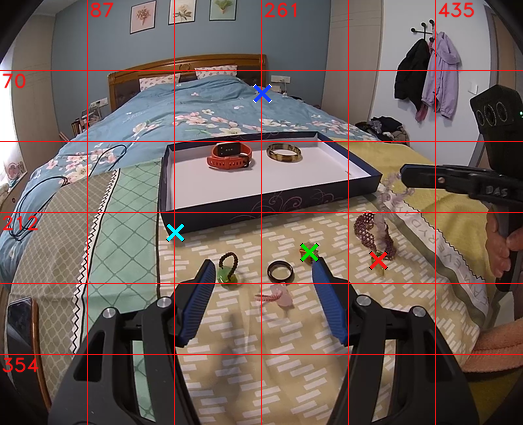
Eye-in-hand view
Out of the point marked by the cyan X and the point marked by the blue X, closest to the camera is the point marked by the cyan X.
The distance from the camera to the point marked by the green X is 17 cm.
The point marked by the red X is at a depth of 18 cm.
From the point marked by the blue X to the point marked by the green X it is 171 cm.
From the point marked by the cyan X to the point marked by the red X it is 21 cm.
